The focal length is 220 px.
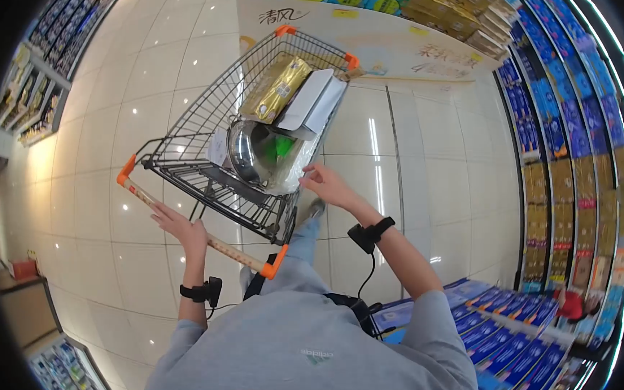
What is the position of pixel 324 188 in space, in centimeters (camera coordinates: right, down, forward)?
(2.6, -1.4, 46.4)

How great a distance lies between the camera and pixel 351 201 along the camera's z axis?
0.437 m

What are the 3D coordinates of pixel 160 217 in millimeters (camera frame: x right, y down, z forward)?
(-364, 54, 439)

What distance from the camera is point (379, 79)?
1.665 metres

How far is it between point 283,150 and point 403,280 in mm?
766

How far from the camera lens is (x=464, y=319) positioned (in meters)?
1.067

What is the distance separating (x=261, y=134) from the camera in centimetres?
95.1

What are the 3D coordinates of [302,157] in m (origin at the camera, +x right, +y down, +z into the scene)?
(-0.033, -0.133, 0.781)

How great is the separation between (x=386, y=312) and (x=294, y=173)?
1.330 metres

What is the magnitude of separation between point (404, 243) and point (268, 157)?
739mm

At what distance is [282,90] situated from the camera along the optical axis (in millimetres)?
789

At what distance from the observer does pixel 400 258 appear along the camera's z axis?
1.285ft

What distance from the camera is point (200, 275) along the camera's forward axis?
0.414 metres

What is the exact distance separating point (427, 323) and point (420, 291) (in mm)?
80

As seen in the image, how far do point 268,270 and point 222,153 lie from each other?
0.594 m

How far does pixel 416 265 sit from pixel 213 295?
0.443 meters

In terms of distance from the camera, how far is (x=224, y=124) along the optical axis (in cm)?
88.1

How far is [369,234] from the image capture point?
0.472 metres
